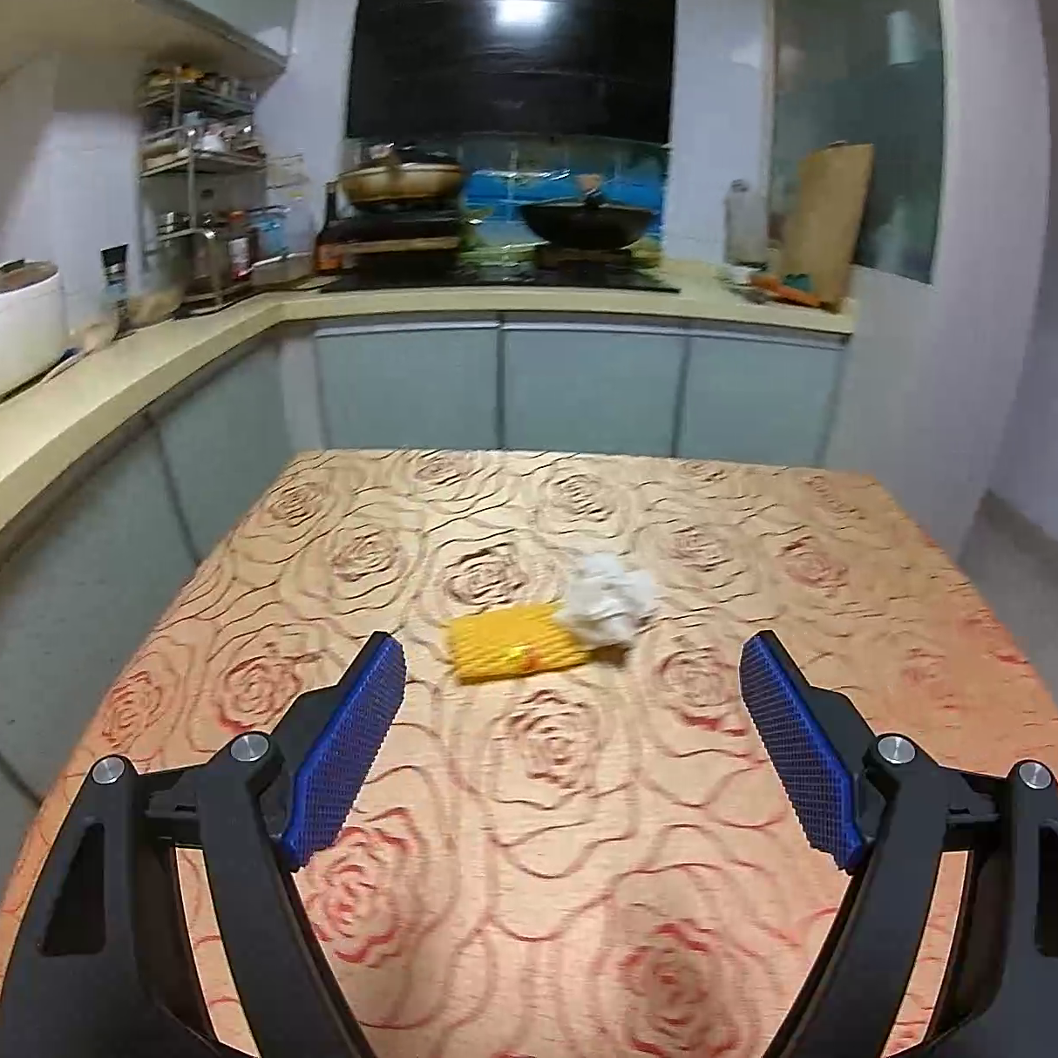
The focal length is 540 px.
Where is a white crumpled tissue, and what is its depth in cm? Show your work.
Pixel: (607, 601)
Edge pixels: (567, 581), (644, 623)
Span in pixels = √((644 − 567)² + (623 − 581)²) = 88 px
True span ≈ 5.2 cm
Distance = focal length × true span ÷ span in pixels = 540 × 5.2 ÷ 88 = 31.9 cm
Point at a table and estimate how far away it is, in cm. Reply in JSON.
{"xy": [744, 928], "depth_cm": 16.7}
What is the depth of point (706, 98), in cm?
118.3
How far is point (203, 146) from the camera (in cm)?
77.4
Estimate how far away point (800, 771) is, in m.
0.079
